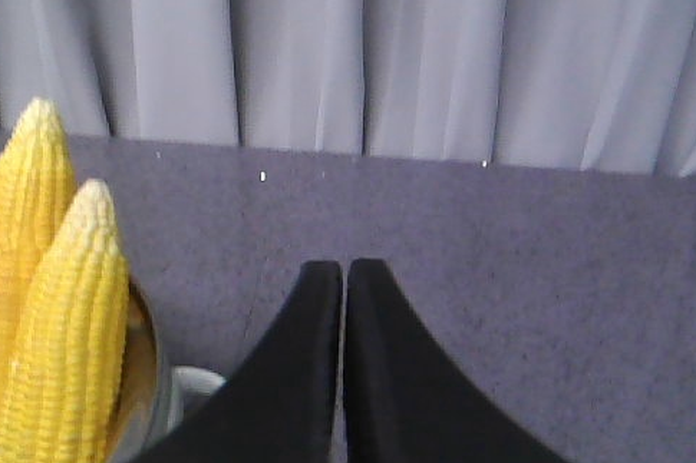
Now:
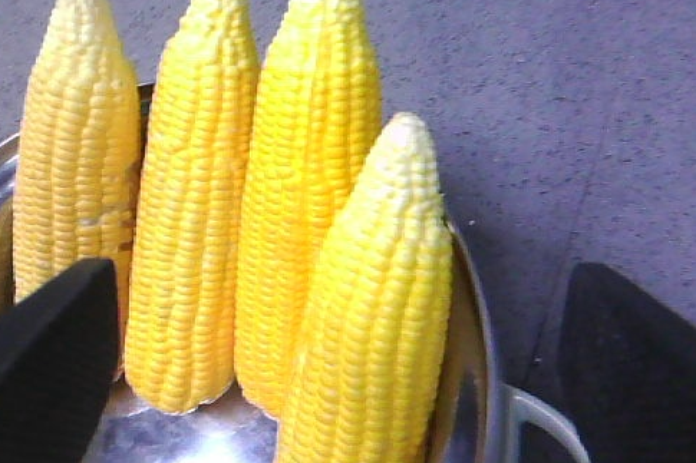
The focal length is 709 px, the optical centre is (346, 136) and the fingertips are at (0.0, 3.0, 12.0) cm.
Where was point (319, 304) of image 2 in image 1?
[30, 314]
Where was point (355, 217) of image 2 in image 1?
[58, 244]
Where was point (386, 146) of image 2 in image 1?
[80, 197]
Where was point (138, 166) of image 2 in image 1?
out of view
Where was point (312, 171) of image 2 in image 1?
[25, 238]
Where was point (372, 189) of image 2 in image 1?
[70, 225]
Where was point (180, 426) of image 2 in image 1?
out of view
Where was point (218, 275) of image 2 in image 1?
out of view
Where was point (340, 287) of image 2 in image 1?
[46, 291]
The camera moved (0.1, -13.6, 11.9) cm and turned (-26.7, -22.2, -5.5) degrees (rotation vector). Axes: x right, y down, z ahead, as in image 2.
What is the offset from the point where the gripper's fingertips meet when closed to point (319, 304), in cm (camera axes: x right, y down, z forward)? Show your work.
Same point in image 1: (30, 314)
Lens distortion: small
With the camera's turn undone = (30, 314) rotated by (26.7, 22.2, 5.5) degrees = (329, -43)
Parallax in y = -43 − 304 = -347 px
Pixels from centre = -43 − 136 = -179 px
Depth = (focal length × move down − pixels from centre × move ahead) ÷ parallax = (709 × (-13.6) − (-179) × 11.9) ÷ (-347) = (-9642.4 − (-2130.1)) ÷ (-347) = -7512.3 ÷ (-347) = 21.6 cm
Right of the camera = (x − centre x) × depth ÷ focal length = (319 − 346) × 21.6 ÷ 709 = -0.8 cm
Down from the camera = (y − centre y) × depth ÷ focal length = (304 − 136) × 21.6 ÷ 709 = 5.1 cm
From the fingertips = (right, down, depth) − fingertips = (-0.8, 5.1, 21.6) − (0.0, 3.0, 12.0) = (-0.8, 2.1, 9.6) cm
Between the fingers? no
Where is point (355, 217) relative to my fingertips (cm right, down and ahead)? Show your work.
Same point in image 1: (58, 244)
Lens distortion: small
With the camera's turn undone = (58, 244) rotated by (26.7, 22.2, 5.5) degrees = (353, -109)
Parallax in y = -109 − 217 = -326 px
Pixels from centre = -109 − 136 = -245 px
Depth = (focal length × move down − pixels from centre × move ahead) ÷ parallax = (709 × (-13.6) − (-245) × 11.9) ÷ (-326) = (-9642.4 − (-2915.5)) ÷ (-326) = -6726.9 ÷ (-326) = 20.6 cm
Right of the camera = (x − centre x) × depth ÷ focal length = (355 − 346) × 20.6 ÷ 709 = 0.3 cm
Down from the camera = (y − centre y) × depth ÷ focal length = (217 − 136) × 20.6 ÷ 709 = 2.4 cm
From the fingertips = (right, down, depth) − fingertips = (0.3, 2.4, 20.6) − (0.0, 3.0, 12.0) = (0.3, -0.6, 8.6) cm
Between the fingers? no
